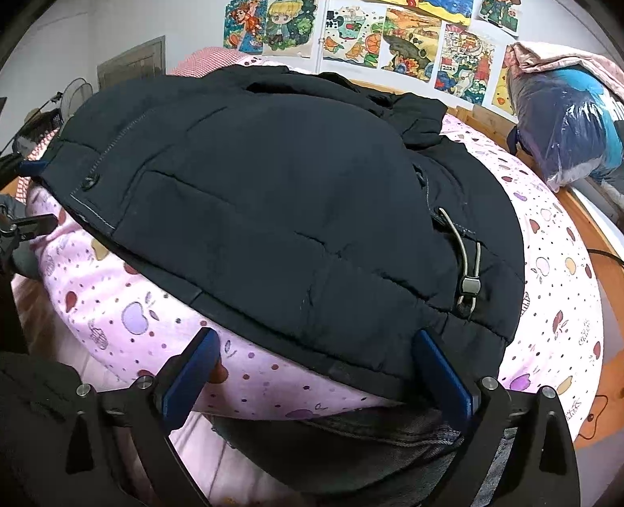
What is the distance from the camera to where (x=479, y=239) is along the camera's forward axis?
0.417 feet

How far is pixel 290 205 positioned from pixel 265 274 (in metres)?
0.034

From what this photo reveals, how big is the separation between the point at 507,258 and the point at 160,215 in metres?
0.205

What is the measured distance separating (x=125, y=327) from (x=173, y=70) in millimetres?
732

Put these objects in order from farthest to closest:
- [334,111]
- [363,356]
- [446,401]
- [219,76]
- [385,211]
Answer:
[219,76], [334,111], [385,211], [363,356], [446,401]

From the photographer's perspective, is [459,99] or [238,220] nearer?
[238,220]

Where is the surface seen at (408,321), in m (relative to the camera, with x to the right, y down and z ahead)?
(0.043, 0.030, 0.102)

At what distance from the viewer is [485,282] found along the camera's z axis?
11.6 centimetres

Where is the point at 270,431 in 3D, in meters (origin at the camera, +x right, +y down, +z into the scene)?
(-0.029, 0.120, 0.135)

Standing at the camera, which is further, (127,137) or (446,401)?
(127,137)

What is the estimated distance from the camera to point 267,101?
14.5 centimetres

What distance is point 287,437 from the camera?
13.0 centimetres

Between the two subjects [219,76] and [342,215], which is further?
[219,76]

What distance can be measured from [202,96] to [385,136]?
14.4 centimetres

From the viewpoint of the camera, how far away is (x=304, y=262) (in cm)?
10.2

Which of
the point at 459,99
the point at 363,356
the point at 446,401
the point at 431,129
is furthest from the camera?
the point at 459,99

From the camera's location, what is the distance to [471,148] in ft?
1.098

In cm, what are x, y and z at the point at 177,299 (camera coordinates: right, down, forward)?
(-6.2, 2.1, 10.2)

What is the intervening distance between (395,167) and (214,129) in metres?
0.110

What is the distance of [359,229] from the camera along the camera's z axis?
0.112m

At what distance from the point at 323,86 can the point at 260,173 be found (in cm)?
28.4

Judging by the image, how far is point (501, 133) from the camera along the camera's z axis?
560 mm

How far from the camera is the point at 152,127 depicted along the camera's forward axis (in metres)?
0.132
